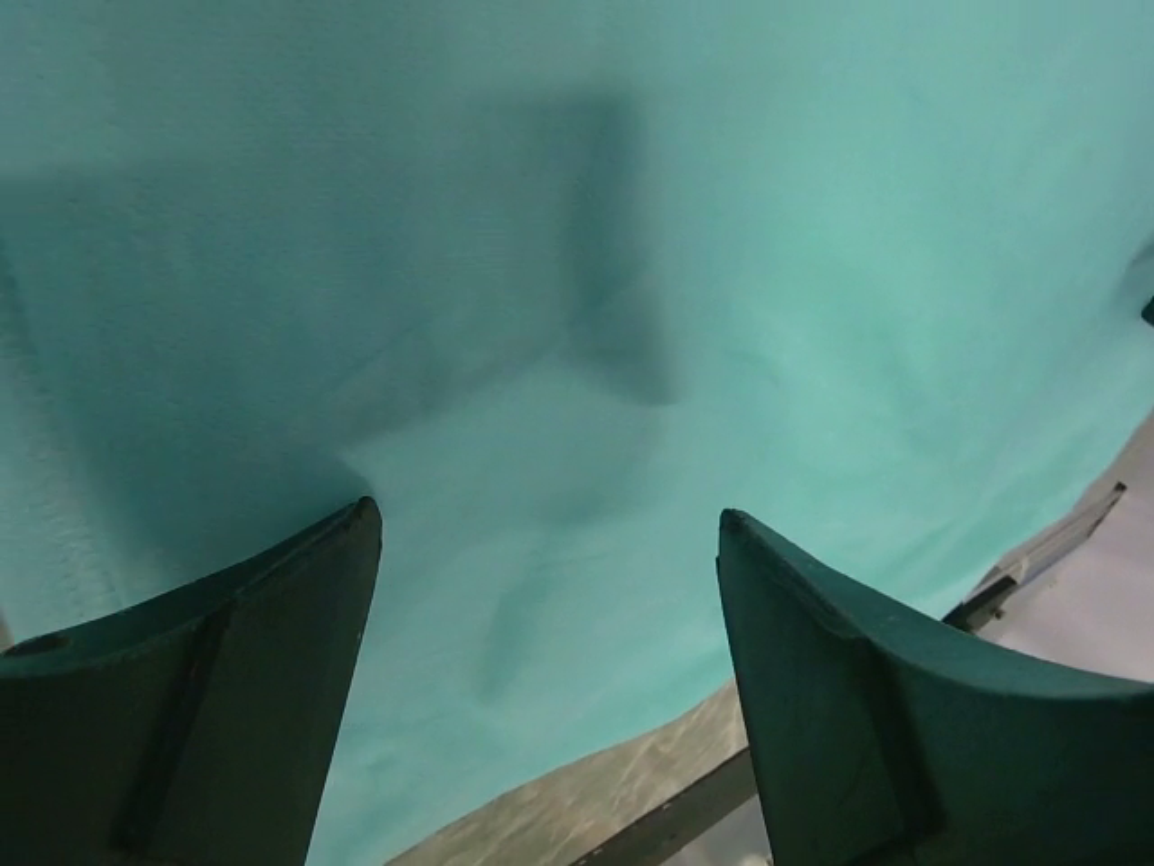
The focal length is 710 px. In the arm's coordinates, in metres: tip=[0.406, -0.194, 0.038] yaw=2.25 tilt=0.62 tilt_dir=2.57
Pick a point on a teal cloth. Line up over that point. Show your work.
Teal cloth: pixel (567, 278)
Where the gripper would land: (494, 460)
Error right in the picture ~ 0.019 m
Error up in the picture ~ 0.043 m
Picture right, in the arm's axes = (cos(yaw), sin(yaw)) = (cos(2.25), sin(2.25)) = (-0.628, 0.778)
Picture up, in the arm's axes = (-sin(yaw), cos(yaw)) = (-0.778, -0.628)
Move = error right * picture right + error up * picture up = 0.019 * (-0.628, 0.778) + 0.043 * (-0.778, -0.628) = (-0.045, -0.012) m
Goal = tip + move = (0.406, -0.194) + (-0.045, -0.012) = (0.361, -0.206) m
Length of the move = sqrt((-0.045)**2 + (-0.012)**2) = 0.047 m
Lined up to begin with (within 0.02 m)? 0.047 >= 0.02, so no
